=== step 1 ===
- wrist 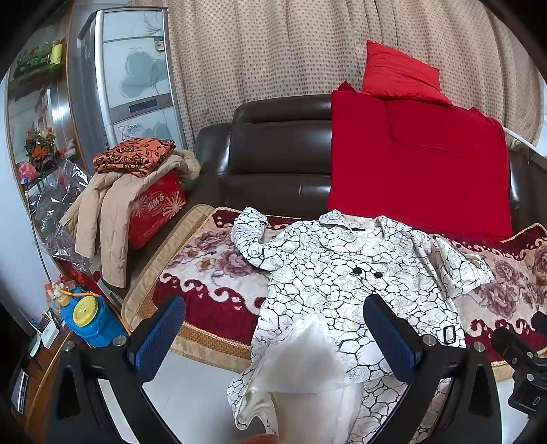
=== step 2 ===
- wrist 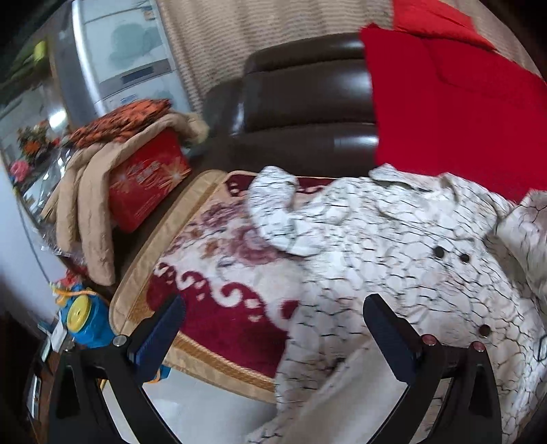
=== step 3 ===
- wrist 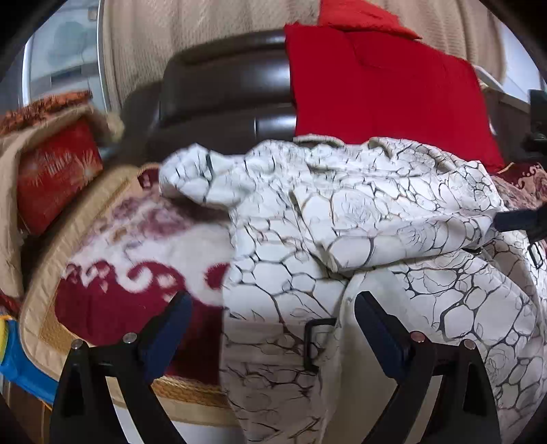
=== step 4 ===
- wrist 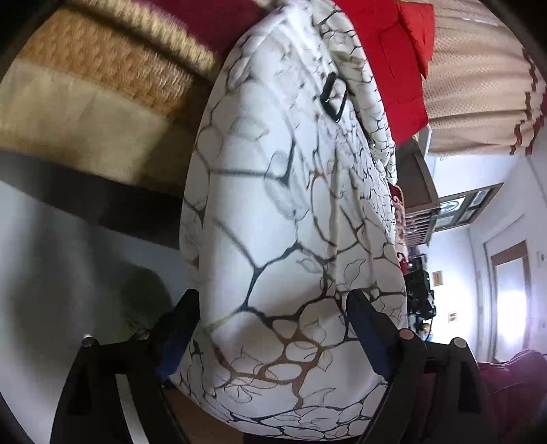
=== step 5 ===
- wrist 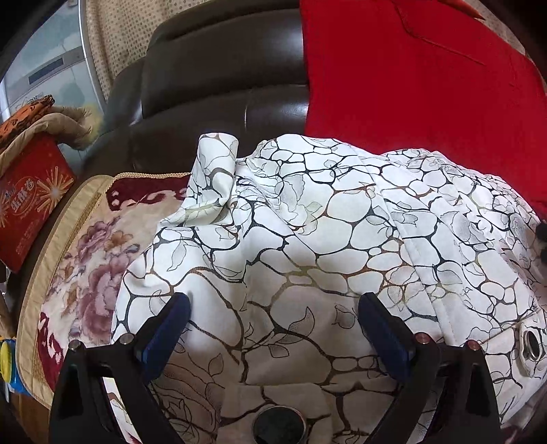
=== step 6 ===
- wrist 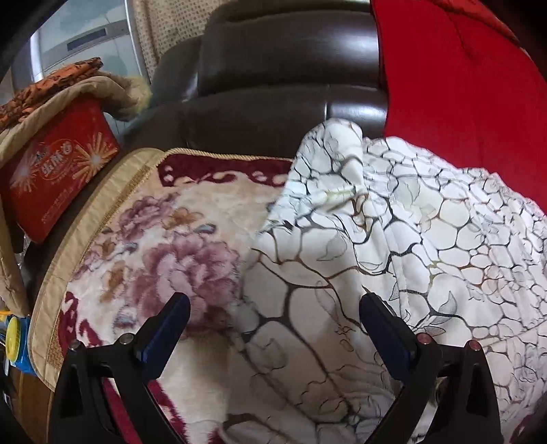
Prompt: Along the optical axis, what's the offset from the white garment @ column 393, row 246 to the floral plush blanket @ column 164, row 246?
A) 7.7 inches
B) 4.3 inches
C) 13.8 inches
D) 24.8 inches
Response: B)

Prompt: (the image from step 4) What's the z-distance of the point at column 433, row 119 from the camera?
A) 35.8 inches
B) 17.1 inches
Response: A)

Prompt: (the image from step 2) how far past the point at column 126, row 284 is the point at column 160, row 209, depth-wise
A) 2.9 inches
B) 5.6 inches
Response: B)

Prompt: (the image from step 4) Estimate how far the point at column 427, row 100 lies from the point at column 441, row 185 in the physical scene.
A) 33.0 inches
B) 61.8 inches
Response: B)

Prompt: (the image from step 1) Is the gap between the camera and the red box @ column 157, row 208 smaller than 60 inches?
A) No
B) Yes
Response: B)

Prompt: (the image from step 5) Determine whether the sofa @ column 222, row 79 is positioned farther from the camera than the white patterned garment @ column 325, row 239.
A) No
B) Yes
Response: B)

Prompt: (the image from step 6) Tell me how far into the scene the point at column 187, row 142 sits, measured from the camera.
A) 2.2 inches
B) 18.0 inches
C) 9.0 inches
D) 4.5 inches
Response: B)

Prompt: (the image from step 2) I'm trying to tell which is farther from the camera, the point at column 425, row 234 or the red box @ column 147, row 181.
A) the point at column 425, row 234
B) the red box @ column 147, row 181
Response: B)

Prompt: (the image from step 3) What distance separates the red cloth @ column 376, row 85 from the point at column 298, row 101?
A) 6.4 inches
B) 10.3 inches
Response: B)

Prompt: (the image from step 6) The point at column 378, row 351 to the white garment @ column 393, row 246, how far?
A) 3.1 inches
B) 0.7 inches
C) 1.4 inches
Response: A)

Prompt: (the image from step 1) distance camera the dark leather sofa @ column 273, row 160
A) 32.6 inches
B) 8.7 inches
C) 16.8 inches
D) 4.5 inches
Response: A)

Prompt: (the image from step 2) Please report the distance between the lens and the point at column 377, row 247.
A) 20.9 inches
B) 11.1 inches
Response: B)

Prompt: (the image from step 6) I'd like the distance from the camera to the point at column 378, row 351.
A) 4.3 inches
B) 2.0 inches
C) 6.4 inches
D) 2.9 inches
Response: D)

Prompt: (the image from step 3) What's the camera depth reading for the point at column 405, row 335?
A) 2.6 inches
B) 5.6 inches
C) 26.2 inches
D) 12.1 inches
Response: A)

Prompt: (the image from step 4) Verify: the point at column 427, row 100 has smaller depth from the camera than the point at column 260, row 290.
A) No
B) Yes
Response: A)

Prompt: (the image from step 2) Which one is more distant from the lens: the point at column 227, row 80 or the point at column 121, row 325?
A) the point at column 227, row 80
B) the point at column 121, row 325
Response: A)

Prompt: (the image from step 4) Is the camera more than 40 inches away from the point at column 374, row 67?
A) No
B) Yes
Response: A)

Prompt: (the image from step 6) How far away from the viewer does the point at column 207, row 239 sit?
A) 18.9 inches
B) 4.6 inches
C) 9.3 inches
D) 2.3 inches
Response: C)

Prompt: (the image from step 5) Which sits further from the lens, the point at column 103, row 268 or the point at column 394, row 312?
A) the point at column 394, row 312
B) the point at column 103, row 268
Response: B)

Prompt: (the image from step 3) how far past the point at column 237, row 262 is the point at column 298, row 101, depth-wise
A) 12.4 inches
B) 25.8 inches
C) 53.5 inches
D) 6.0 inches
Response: A)

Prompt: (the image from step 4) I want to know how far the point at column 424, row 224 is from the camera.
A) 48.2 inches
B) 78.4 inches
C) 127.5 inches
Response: A)

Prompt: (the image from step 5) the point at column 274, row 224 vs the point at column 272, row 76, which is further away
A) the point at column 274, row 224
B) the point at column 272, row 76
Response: B)

